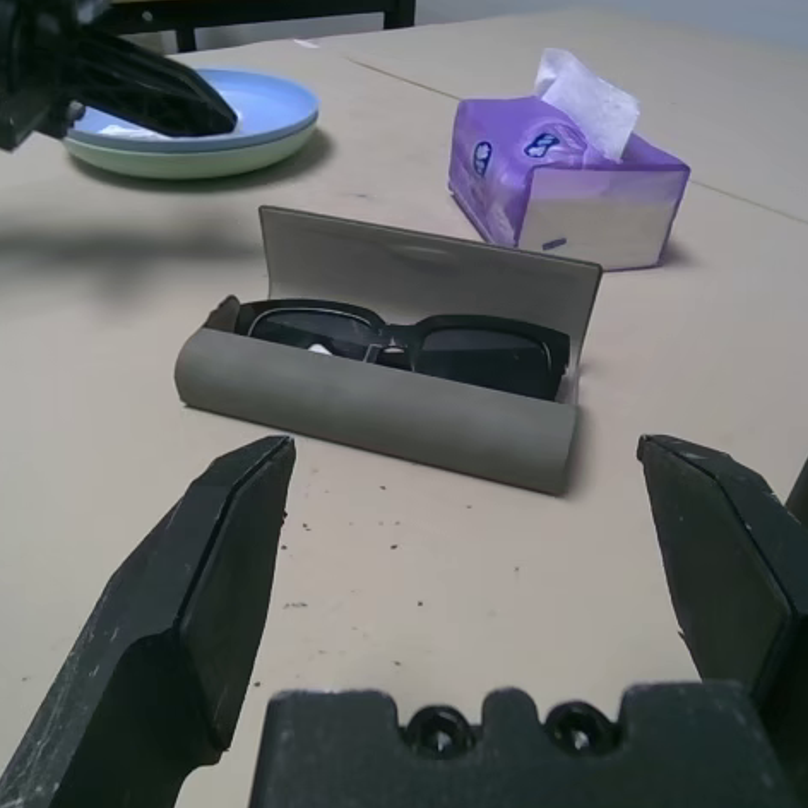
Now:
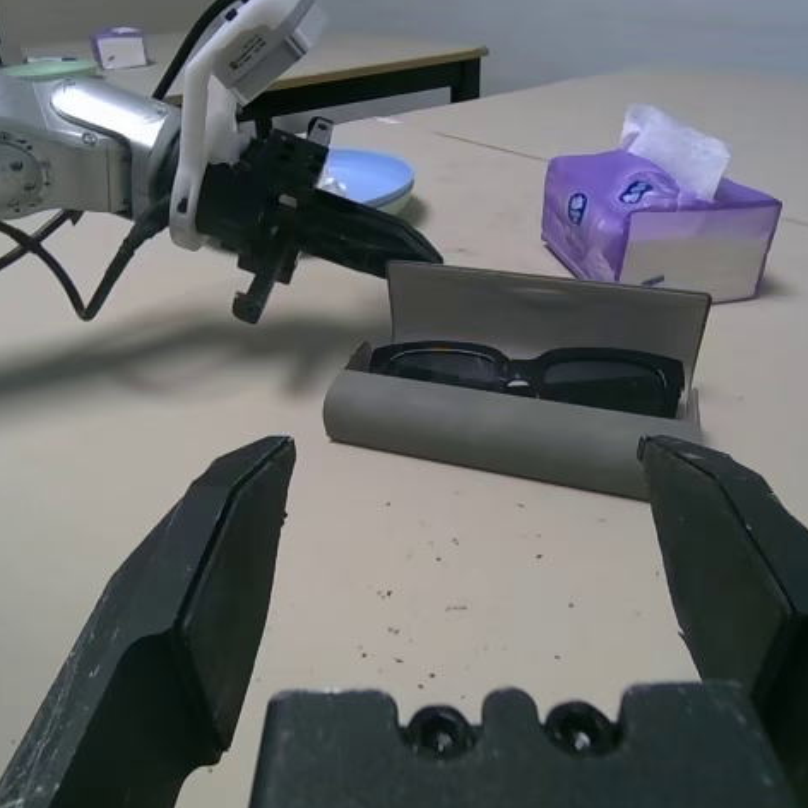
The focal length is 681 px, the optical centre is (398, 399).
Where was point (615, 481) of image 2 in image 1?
[486, 465]
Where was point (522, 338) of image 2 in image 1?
[403, 301]
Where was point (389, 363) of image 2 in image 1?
[258, 321]
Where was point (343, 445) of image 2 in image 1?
[196, 412]
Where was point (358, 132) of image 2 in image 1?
[269, 54]
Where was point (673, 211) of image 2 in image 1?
[578, 169]
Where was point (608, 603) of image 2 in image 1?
[462, 602]
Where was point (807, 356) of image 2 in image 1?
[699, 333]
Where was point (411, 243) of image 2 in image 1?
moved
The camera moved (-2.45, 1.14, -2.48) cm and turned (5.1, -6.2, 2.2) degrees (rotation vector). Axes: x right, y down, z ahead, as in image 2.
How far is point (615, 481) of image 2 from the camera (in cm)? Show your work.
Match in image 1: (486, 465)
Lens distortion: small
Without the rotation = (486, 465) rotated by (-5.1, 6.2, -2.2) degrees = (568, 524)
Disparity in x = 568 − 615 = -47 px
Pixels from centre = 568 − 398 = 170 px
Depth = (focal length × move right − pixels from centre × move ahead) / disparity = (681 × (-2.45) − 170 × (-2.48)) / (-47) = (-1668.45 − (-421.6)) / (-47) = -1246.85 / (-47) = 26.5 cm
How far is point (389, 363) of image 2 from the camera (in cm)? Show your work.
Match in image 1: (258, 321)
Lens distortion: small
Without the rotation = (258, 321) rotated by (-5.1, 6.2, -2.2) degrees = (332, 387)
Disparity in x = 332 − 389 = -57 px
Pixels from centre = 332 − 398 = -66 px
Depth = (focal length × move right − pixels from centre × move ahead) / disparity = (681 × (-2.45) − (-66) × (-2.48)) / (-57) = (-1668.45 − 163.68) / (-57) = -1832.13 / (-57) = 32.1 cm
